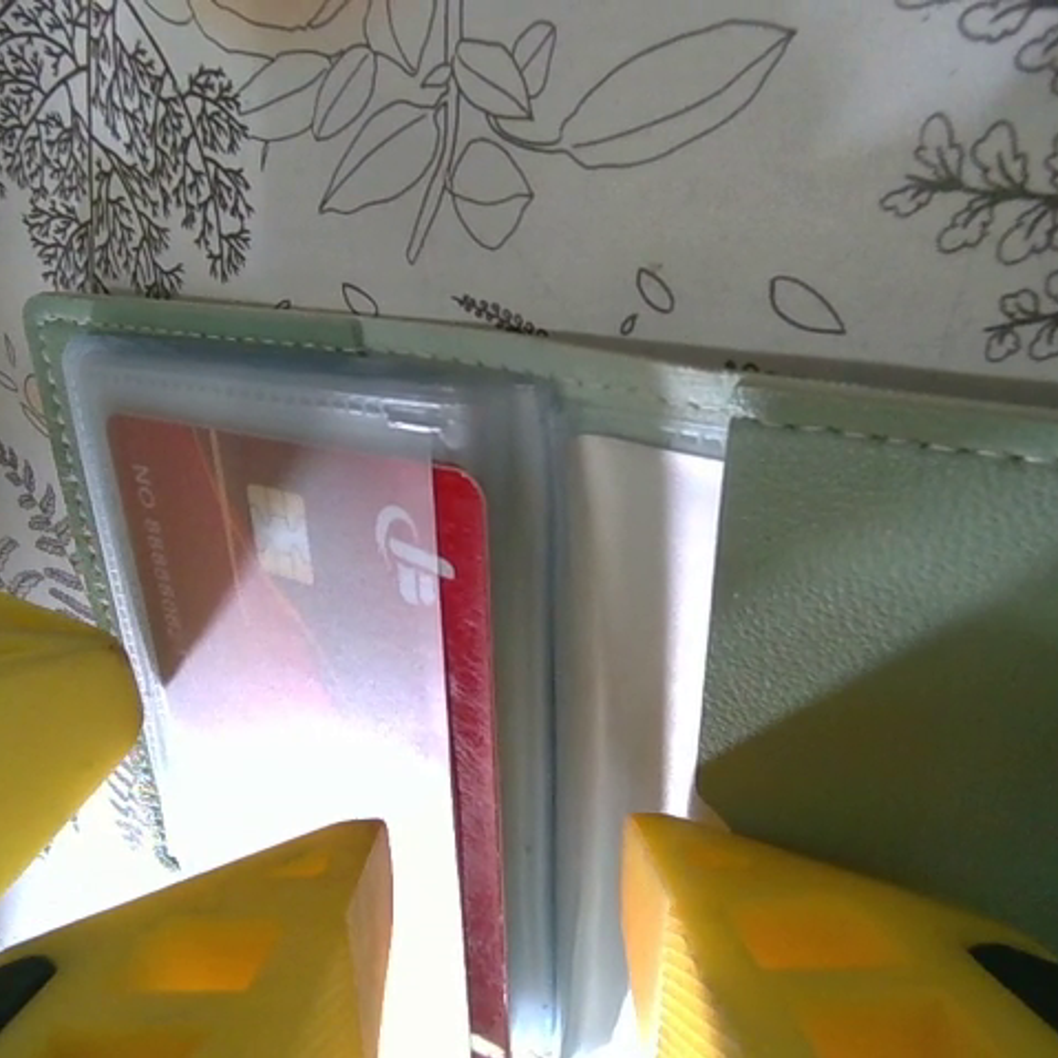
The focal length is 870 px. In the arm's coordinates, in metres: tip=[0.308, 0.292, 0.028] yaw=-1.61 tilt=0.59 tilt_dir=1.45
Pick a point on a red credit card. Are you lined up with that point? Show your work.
Red credit card: pixel (471, 663)
Where the gripper would land: (574, 781)
Gap right in the picture ~ -0.012 m
Gap up in the picture ~ 0.016 m
Picture right, in the arm's axes = (cos(yaw), sin(yaw)) = (cos(-1.61), sin(-1.61)) = (-0.039, -0.999)
Picture up, in the arm's axes = (-sin(yaw), cos(yaw)) = (0.999, -0.039)
Move = gap right * picture right + gap up * picture up = -0.012 * (-0.039, -0.999) + 0.016 * (0.999, -0.039) = (0.016, 0.011) m
Goal = tip + move = (0.308, 0.292) + (0.016, 0.011) = (0.324, 0.303) m
Length of the move = sqrt(0.016**2 + 0.011**2) = 0.019 m
Lined up (within 0.02 m)? 0.019 < 0.02, so yes
